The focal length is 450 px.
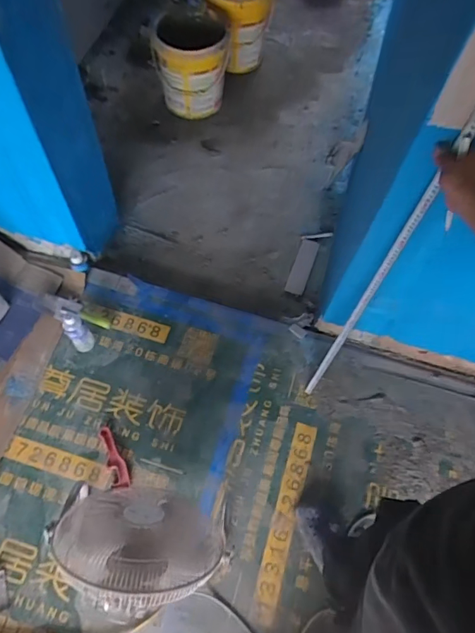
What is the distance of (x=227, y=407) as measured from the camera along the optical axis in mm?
1450

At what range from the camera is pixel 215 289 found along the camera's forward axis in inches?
68.95

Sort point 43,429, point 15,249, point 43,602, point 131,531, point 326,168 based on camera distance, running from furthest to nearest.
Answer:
point 326,168, point 15,249, point 43,429, point 43,602, point 131,531

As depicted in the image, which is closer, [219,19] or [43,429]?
[43,429]

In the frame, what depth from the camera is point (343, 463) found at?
139.6 centimetres

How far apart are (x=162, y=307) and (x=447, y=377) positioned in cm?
102.0

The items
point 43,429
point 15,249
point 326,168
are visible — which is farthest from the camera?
point 326,168

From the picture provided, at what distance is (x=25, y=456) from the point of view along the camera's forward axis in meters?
1.336

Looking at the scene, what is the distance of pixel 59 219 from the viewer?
4.630 ft

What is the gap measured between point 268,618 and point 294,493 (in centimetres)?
33.2

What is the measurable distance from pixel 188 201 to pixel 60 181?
635mm

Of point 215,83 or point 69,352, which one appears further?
point 215,83

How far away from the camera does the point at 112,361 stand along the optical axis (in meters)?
1.481

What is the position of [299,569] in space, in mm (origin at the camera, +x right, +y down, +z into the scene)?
(163, 668, 1188)

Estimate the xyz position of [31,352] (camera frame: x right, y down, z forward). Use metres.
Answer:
(-0.672, 0.118, 1.467)

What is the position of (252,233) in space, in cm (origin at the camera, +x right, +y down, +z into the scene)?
(6.4, -34.4, 186.2)

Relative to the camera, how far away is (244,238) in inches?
72.41

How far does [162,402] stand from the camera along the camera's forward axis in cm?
144.8

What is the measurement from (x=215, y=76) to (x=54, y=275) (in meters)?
1.193

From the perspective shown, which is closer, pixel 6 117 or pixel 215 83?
pixel 6 117

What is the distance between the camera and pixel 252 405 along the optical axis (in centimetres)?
146.4

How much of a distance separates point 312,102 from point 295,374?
1.540m

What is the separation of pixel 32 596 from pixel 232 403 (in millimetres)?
744
